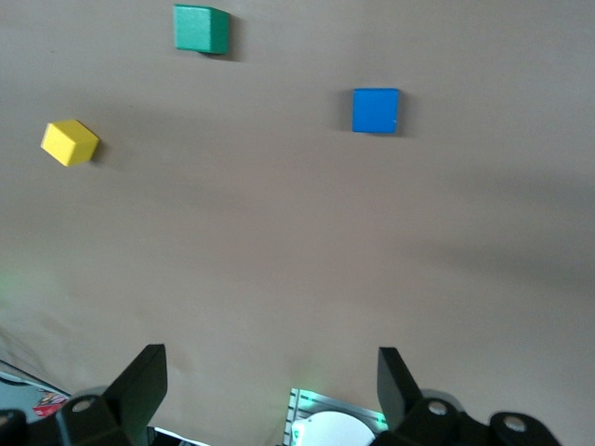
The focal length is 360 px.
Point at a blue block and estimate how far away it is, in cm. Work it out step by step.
Position in the image: (375, 104)
Opposite edges: (353, 110), (397, 110)
Apparent size = 397 - 353 = 44 px
Actual size ≈ 5.0 cm
Distance = focal length × actual size / apparent size = 360 × 5.0 / 44 = 40.9 cm
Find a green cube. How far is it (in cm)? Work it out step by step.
Position in the image: (201, 27)
Opposite edges: (174, 27), (228, 31)
Apparent size = √((228 - 174)² + (31 - 27)²) = 54 px
Actual size ≈ 6.6 cm
Distance = focal length × actual size / apparent size = 360 × 6.6 / 54 = 44.0 cm
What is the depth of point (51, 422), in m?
0.103
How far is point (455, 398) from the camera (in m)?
0.603
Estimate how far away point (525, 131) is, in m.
0.430
